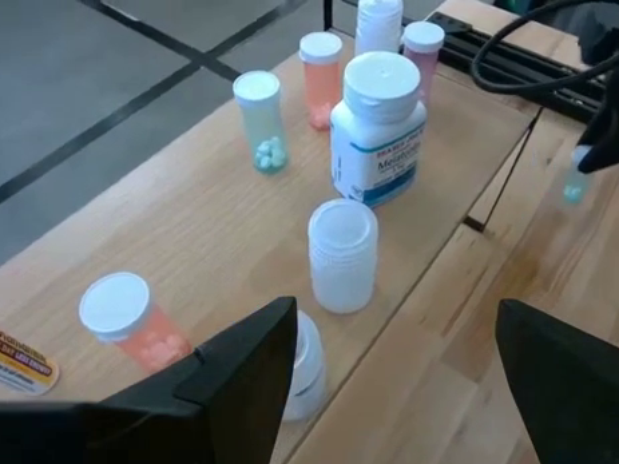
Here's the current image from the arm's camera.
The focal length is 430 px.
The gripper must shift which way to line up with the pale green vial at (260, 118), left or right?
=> left
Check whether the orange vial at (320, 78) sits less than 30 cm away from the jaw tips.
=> yes
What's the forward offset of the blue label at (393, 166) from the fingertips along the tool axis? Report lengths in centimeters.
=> 15.8 cm
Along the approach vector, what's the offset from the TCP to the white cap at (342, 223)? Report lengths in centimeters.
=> 9.2 cm
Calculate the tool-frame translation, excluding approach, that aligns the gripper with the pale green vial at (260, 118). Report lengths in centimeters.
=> 7.4 cm to the left / 3.8 cm up
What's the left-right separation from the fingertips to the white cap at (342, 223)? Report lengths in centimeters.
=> 2.1 cm to the left
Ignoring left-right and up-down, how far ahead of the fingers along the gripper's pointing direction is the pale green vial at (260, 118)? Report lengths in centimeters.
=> 17.0 cm
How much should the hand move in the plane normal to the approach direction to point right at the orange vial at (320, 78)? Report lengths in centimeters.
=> 4.1 cm to the left / 6.1 cm up
